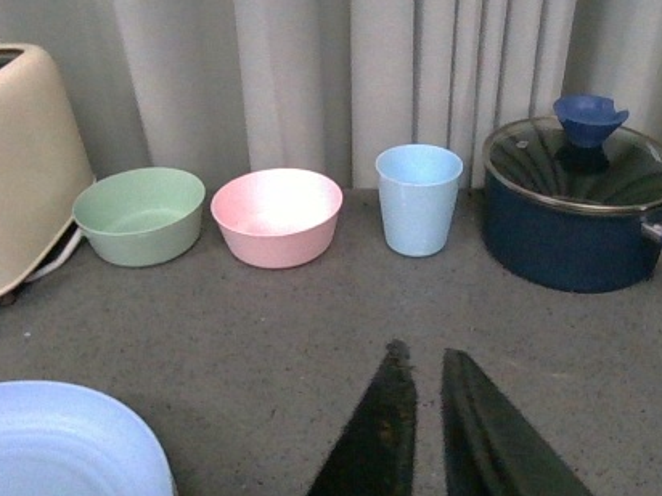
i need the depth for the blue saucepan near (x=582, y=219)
48.4 centimeters

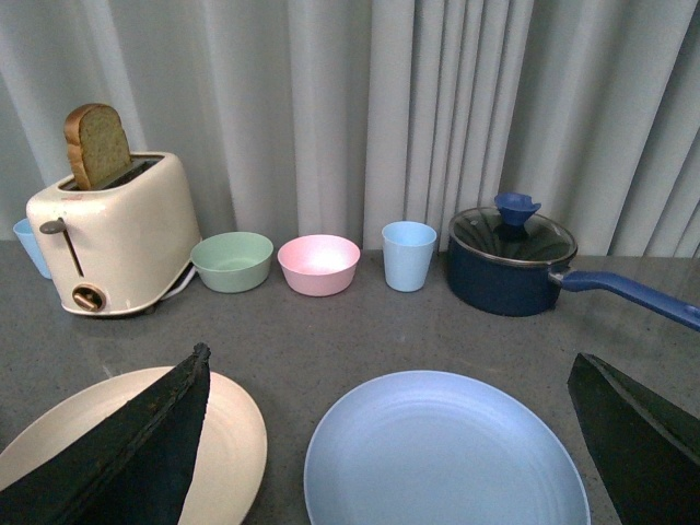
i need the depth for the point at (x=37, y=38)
59.4 centimeters

